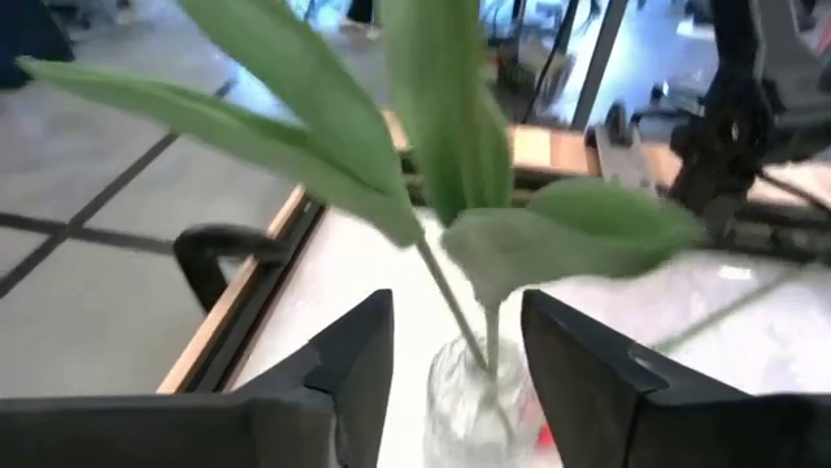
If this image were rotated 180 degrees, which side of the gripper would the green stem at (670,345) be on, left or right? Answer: left
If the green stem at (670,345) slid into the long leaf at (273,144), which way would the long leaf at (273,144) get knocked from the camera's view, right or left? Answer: left
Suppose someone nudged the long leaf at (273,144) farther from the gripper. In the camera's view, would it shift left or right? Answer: left
